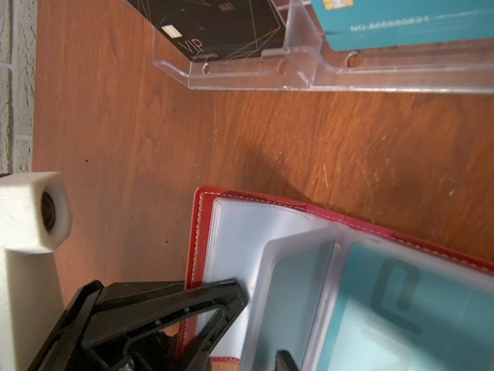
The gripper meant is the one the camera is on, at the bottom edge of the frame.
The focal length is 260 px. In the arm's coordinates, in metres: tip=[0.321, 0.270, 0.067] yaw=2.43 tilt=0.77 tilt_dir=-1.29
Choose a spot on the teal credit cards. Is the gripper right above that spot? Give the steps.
Teal credit cards: at (410, 333)
Spot straight below the gripper: (239, 366)
Gap right in the picture ≈ 0.047 m
Gap up in the picture ≈ 0.006 m
Picture right, in the arm's axes = (cos(yaw), sin(yaw)) = (cos(2.43), sin(2.43)) = (-0.757, 0.653)
Picture up, in the arm's axes = (-sin(yaw), cos(yaw)) = (-0.653, -0.757)
Move = gap right × picture right + gap up × picture up = 0.047 × (-0.757, 0.653) + 0.006 × (-0.653, -0.757) = (-0.039, 0.026) m
Goal = tip + move = (0.321, 0.270) + (-0.039, 0.026) = (0.282, 0.296) m
Distance to move = √((-0.039)² + 0.026²) = 0.047 m
Lined up (within 0.02 m)? 0.047 ≥ 0.02, so no
